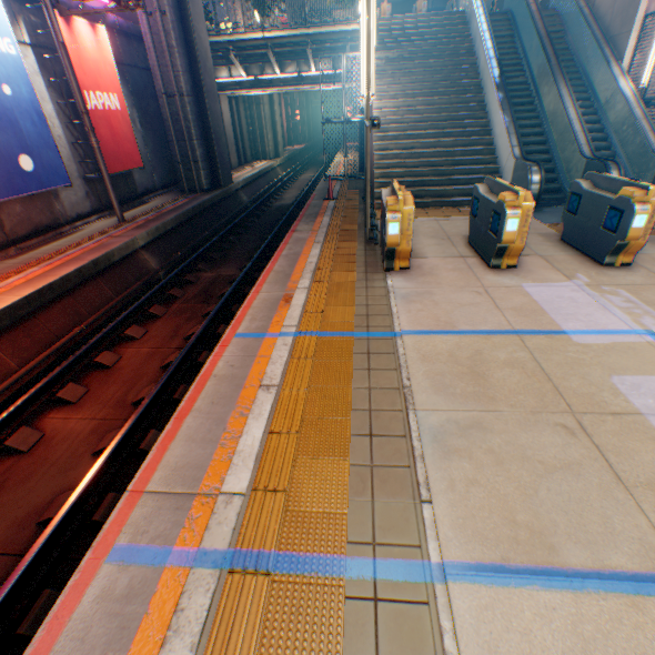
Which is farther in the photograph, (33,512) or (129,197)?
(129,197)

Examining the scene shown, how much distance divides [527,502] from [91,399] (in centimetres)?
645

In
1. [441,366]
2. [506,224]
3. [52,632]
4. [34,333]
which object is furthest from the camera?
[34,333]

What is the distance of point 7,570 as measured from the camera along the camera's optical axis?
12.1 feet

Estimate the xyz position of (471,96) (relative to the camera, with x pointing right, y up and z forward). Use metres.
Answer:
(5.18, 8.31, 12.82)

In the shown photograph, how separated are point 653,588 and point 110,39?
19307 millimetres

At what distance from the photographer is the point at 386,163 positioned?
12.0 m

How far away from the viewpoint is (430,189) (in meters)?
11.3

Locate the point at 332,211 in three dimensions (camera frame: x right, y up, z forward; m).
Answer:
(0.18, 3.81, 11.71)

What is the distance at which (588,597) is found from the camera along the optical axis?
2.17 m

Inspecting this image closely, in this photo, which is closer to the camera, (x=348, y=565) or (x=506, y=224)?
(x=348, y=565)

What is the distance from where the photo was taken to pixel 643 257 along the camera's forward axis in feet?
22.5

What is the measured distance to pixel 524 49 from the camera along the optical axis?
13971mm

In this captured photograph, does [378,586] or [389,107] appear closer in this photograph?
[378,586]

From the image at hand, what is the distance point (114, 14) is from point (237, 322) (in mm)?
16328

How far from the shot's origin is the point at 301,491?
115 inches

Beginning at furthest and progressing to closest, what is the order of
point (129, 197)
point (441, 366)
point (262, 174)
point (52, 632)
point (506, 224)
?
point (262, 174), point (129, 197), point (506, 224), point (441, 366), point (52, 632)

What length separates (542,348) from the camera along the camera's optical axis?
4453mm

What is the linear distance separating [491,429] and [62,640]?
353 cm

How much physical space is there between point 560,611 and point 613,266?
21.2 ft

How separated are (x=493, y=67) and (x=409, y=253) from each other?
415 inches

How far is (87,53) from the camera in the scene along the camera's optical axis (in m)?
11.2

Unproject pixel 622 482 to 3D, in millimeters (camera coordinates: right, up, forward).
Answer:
(2349, -1234, 2825)
